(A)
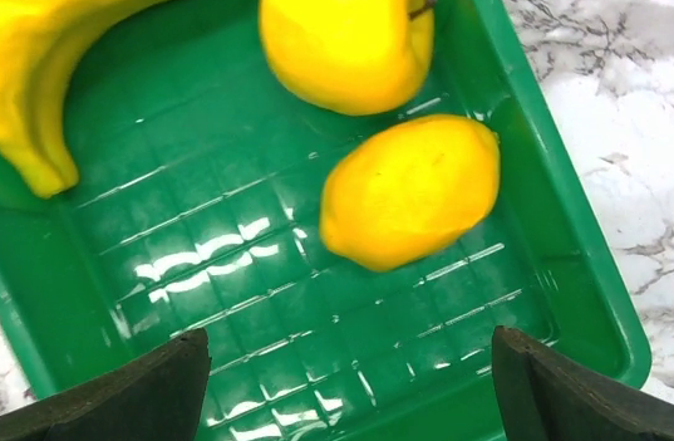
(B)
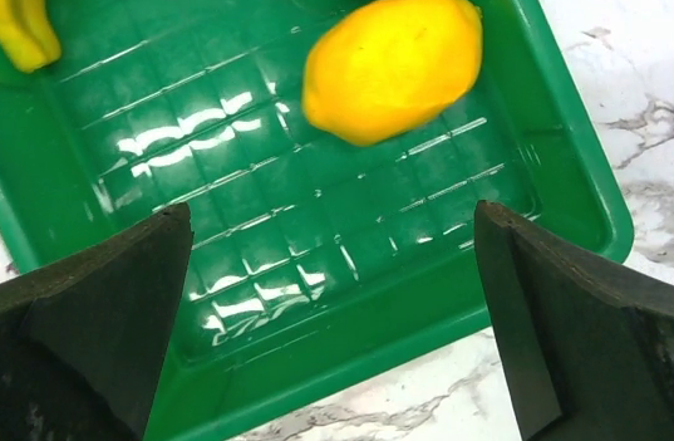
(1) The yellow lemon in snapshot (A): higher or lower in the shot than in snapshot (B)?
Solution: Lower.
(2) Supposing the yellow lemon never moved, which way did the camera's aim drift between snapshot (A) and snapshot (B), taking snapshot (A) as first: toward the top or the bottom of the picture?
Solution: The bottom.
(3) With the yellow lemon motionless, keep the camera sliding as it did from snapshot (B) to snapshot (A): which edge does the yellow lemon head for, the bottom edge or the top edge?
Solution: The bottom edge.
